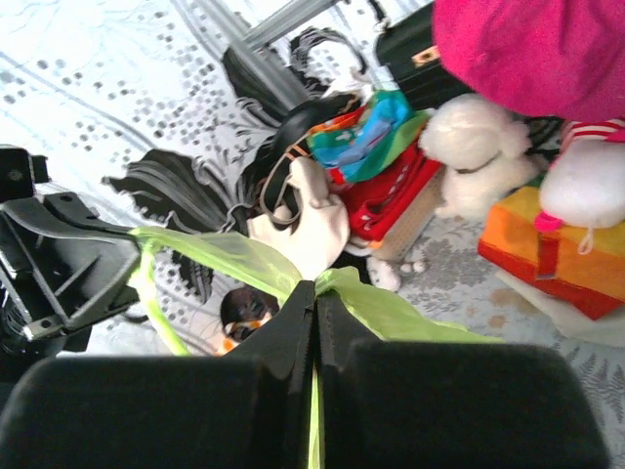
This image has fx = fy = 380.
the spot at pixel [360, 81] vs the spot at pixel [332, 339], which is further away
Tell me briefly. Looks like the spot at pixel [360, 81].
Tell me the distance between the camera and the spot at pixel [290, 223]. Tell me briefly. The camera is 0.79 meters from the spot at pixel [290, 223].
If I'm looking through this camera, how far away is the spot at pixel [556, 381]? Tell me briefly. Looks like 0.03 meters.
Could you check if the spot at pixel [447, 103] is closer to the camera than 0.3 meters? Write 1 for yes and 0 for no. 0
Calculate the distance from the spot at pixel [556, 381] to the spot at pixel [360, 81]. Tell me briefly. It comes to 0.79 meters.
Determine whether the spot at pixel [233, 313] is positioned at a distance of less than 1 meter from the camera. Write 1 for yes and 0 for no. 1
